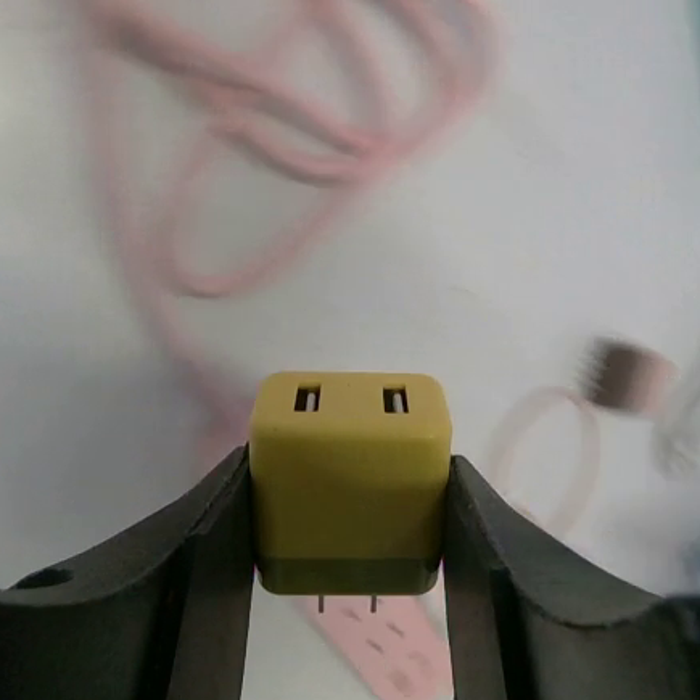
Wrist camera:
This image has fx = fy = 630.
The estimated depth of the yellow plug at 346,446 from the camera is 12 centimeters.
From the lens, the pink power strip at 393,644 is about 31 centimeters away.
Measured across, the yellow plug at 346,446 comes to 4 centimeters.
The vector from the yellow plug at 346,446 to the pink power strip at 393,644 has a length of 22 centimeters.
